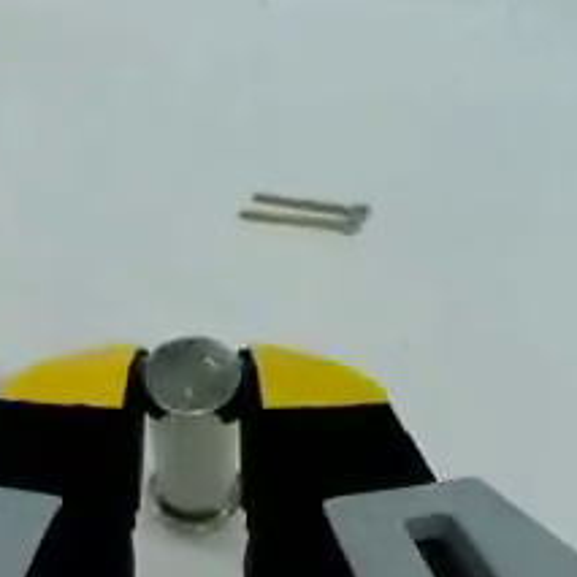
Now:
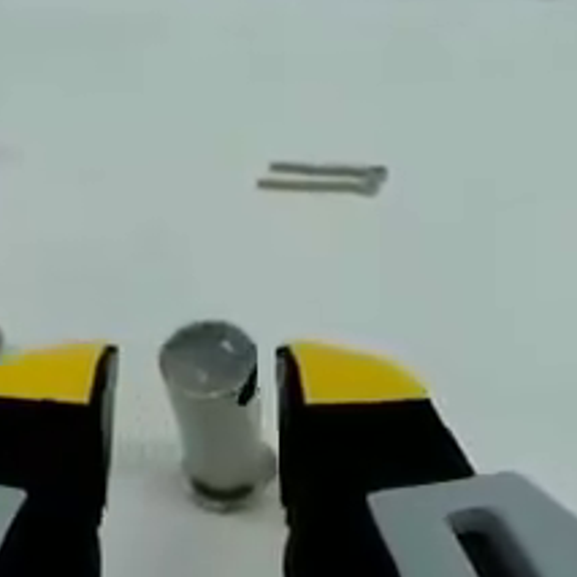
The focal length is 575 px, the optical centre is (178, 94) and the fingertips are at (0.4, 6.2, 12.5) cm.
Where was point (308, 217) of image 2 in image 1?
[288, 251]
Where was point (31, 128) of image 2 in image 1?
[15, 131]
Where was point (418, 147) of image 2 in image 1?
[401, 183]
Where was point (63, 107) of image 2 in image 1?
[50, 112]
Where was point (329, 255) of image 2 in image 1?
[305, 291]
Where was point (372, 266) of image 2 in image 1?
[347, 306]
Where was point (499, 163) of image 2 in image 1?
[482, 210]
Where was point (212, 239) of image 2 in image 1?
[190, 265]
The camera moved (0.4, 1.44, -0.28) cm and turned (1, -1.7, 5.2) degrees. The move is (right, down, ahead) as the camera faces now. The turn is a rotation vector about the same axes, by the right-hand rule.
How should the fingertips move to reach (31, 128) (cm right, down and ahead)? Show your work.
Same point in image 1: (15, 131)
Lens distortion: small
Corrected for the turn = (15, 131) rotated by (-1, 1.7, -5.2) degrees = (37, 155)
Parallax in y = 155 - 128 = 27 px
Pixels from centre = 155 - 94 = 61 px
Depth = (focal length × move down - pixels from centre × move ahead) / parallax = (575 × 1.44 - 61 × (-0.28)) / 27 = (828 - (-17.08)) / 27 = 845.08 / 27 = 31.3 cm
Right of the camera ≈ -8.2 cm
Down from the camera ≈ 1.9 cm
From the fingertips = (right, down, depth) - fingertips = (-8.2, 1.9, 31.3) - (0.4, 6.2, 12.5) = (-8.6, -4.3, 18.8) cm
Between the fingers? no
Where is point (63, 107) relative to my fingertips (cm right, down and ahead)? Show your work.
Same point in image 1: (50, 112)
Lens distortion: small
Corrected for the turn = (50, 112) rotated by (-1, 1.7, -5.2) degrees = (70, 133)
Parallax in y = 133 - 107 = 26 px
Pixels from centre = 133 - 94 = 39 px
Depth = (focal length × move down - pixels from centre × move ahead) / parallax = (575 × 1.44 - 39 × (-0.28)) / 26 = (828 - (-10.92)) / 26 = 838.92 / 26 = 32.3 cm
Right of the camera = (x - centre x) × depth / focal length = (63 - 178) × 32.3 / 575 = -6.5 cm
Down from the camera = (y - centre y) × depth / focal length = (107 - 94) × 32.3 / 575 = 0.7 cm
From the fingertips = (right, down, depth) - fingertips = (-6.5, 0.7, 32.3) - (0.4, 6.2, 12.5) = (-6.9, -5.5, 19.8) cm
Between the fingers? no
